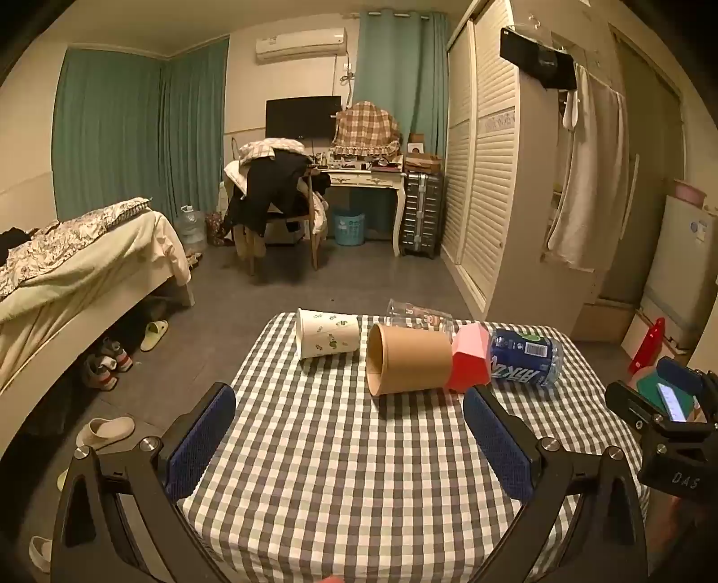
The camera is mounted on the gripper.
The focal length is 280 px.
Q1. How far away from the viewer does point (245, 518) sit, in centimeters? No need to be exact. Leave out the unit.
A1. 18

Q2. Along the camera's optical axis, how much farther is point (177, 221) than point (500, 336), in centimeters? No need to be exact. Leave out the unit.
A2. 185

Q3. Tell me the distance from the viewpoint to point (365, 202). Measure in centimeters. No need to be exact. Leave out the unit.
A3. 244

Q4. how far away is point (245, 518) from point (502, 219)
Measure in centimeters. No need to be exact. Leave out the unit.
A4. 143

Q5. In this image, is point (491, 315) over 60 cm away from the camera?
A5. yes

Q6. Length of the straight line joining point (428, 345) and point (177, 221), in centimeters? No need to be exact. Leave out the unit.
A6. 270

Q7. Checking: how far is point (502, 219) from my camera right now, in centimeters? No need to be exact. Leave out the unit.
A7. 116

